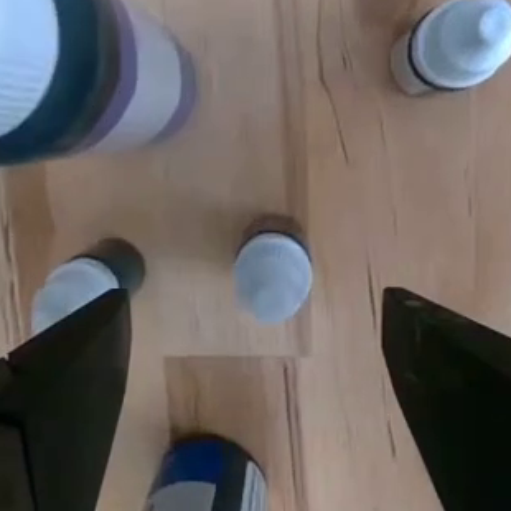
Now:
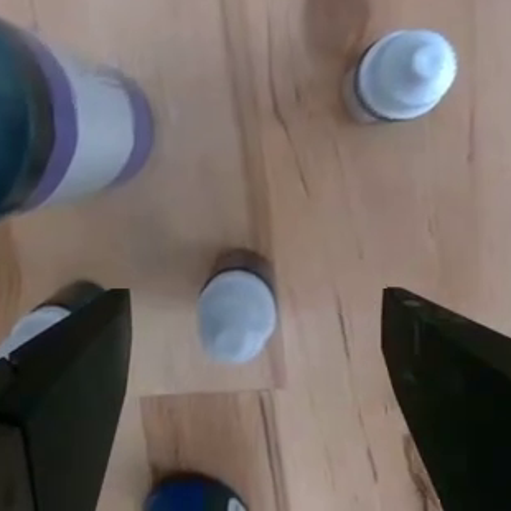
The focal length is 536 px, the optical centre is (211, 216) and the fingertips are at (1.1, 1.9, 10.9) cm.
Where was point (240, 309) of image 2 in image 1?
[278, 271]
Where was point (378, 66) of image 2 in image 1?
[439, 29]
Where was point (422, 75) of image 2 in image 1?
[487, 39]
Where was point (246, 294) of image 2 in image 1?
[284, 257]
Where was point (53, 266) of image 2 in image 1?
[88, 219]
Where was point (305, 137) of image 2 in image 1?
[349, 105]
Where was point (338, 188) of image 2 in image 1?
[380, 158]
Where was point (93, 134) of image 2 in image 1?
[145, 86]
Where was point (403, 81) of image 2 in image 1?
[465, 45]
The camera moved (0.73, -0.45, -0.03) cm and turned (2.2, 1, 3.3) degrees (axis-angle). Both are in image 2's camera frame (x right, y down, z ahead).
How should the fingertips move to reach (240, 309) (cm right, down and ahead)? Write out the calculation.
In image 1: (278, 271)
Lens distortion: small
Without the rotation = (278, 271) rotated by (-2.2, -1, -3.3) degrees = (272, 288)
Parallax in x = 272 − 240 = 32 px
Pixels from centre = 272 − 211 = 61 px
Depth = (focal length × move right − pixels from centre × move ahead) ÷ parallax = (536 × 0.73 − 61 × (-0.03)) ÷ 32 = (391.28 − (-1.83)) ÷ 32 = 393.11 ÷ 32 = 12.3 cm
Right of the camera = (x − centre x) × depth ÷ focal length = (240 − 211) × 12.3 ÷ 536 = 0.7 cm
Down from the camera = (y − centre y) × depth ÷ focal length = (309 − 216) × 12.3 ÷ 536 = 2.1 cm
Offset = (right, down, depth) − fingertips = (0.7, 2.1, 12.3) − (1.1, 1.9, 10.9) = (-0.4, 0.2, 1.4) cm
Between the fingers? maybe
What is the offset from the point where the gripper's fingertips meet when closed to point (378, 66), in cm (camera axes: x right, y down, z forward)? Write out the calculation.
In image 1: (439, 29)
Lens distortion: small
Without the rotation = (439, 29) rotated by (-2.2, -1, -3.3) degrees = (415, 41)
Parallax in x = 415 − 378 = 37 px
Pixels from centre = 415 − 211 = 204 px
Depth = (focal length × move right − pixels from centre × move ahead) ÷ parallax = (536 × 0.73 − 204 × (-0.03)) ÷ 37 = (391.28 − (-6.12)) ÷ 37 = 397.4 ÷ 37 = 10.7 cm
Right of the camera = (x − centre x) × depth ÷ focal length = (378 − 211) × 10.7 ÷ 536 = 3.3 cm
Down from the camera = (y − centre y) × depth ÷ focal length = (66 − 216) × 10.7 ÷ 536 = -3.0 cm
Offset = (right, down, depth) − fingertips = (3.3, -3.0, 10.7) − (1.1, 1.9, 10.9) = (2.2, -4.9, -0.2) cm
Between the fingers? no
